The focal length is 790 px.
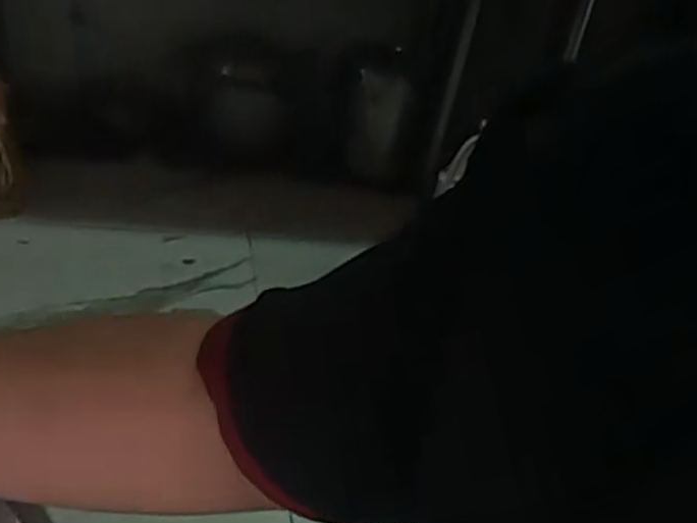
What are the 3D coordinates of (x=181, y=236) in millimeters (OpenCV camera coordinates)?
(-329, -51, 1542)

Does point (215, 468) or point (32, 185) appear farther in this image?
point (32, 185)

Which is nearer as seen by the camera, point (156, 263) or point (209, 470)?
point (209, 470)

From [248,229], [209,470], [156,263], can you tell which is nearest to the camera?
[209,470]

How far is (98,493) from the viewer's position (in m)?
0.36

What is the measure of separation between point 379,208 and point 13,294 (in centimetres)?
85.0

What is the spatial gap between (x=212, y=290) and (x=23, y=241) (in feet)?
1.18

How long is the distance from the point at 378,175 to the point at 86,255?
665mm

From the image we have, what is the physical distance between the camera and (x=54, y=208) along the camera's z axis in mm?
1485

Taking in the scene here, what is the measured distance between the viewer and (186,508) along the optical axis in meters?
0.38

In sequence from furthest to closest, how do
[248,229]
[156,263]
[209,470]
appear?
[248,229]
[156,263]
[209,470]

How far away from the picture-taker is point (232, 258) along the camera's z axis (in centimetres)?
148.4

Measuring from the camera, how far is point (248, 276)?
1.45m

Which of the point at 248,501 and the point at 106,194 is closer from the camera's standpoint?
the point at 248,501

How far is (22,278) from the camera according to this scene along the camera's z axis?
130.1 centimetres

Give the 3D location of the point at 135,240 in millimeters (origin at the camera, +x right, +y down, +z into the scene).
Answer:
(-410, -42, 1489)

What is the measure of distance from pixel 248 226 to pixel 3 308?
1.917 ft

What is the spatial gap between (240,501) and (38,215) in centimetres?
123.3

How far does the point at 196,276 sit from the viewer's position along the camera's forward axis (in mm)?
1411

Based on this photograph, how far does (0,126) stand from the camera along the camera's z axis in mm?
1310

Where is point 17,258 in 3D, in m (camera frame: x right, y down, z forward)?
(-0.583, -0.006, 1.343)

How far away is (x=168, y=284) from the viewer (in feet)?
4.57

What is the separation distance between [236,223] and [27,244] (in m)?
0.46
